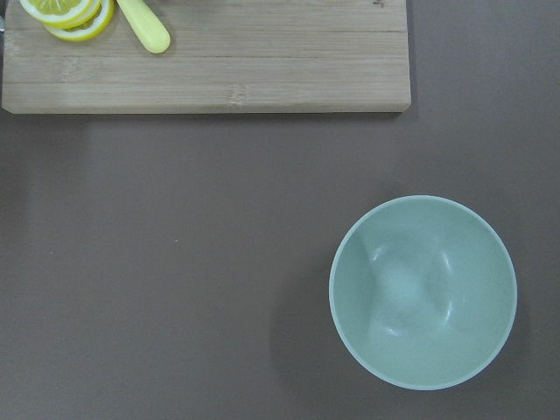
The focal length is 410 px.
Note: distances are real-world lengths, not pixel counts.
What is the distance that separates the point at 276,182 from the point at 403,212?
0.105 m

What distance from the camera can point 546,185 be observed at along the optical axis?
35.4 cm

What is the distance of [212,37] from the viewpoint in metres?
0.330

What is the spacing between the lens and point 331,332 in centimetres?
33.5

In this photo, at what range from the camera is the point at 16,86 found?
31.9 centimetres

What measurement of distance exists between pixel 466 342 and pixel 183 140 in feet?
0.900

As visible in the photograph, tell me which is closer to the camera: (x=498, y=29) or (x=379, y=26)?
(x=379, y=26)

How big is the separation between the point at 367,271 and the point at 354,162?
0.304 ft

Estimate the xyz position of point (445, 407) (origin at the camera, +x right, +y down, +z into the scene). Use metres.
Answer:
(0.137, 0.161, 0.335)

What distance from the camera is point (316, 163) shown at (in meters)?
0.344

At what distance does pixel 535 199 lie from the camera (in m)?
0.353

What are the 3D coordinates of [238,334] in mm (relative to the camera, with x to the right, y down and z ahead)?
(-34, 99, 330)

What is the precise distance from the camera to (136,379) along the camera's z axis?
32.3cm

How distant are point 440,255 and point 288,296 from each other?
12.9cm

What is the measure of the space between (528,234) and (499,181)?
5.2 cm

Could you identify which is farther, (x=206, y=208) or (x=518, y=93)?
(x=518, y=93)

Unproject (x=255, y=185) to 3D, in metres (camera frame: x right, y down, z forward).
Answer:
(-0.020, -0.022, 0.340)

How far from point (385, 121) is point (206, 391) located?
0.268 metres

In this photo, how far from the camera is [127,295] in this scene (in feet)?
1.073

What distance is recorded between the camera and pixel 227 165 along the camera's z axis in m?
0.340

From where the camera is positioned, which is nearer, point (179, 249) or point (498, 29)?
point (179, 249)
